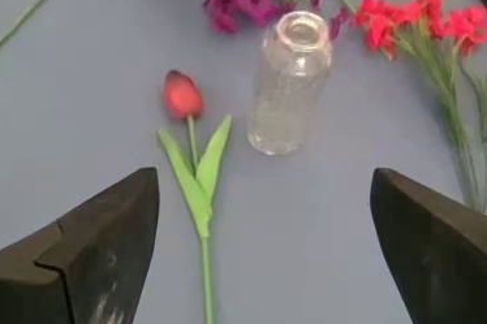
(1) Next target the green stem seen at column 203, row 240: what gripper-frame move gets the fingertips there (mm)? Reply in plain English.
Solution: Roughly 32 millimeters to the left, 156 millimeters down and 185 millimeters forward.
